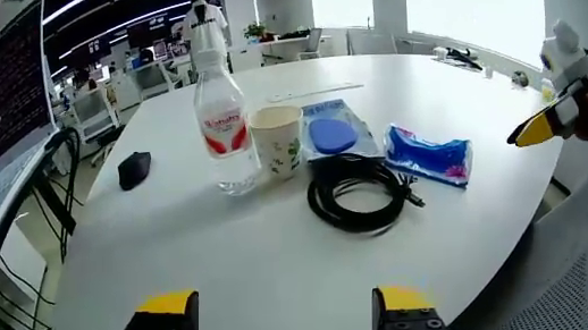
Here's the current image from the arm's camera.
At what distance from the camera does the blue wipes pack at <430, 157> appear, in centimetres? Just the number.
29.9
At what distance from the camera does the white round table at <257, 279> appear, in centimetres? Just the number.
20.3
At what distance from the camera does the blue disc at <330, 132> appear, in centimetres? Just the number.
38.7
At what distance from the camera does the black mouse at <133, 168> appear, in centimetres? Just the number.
34.7
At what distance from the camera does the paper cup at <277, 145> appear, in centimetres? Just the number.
27.5
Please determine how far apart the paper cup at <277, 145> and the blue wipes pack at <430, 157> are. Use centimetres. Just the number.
22.1
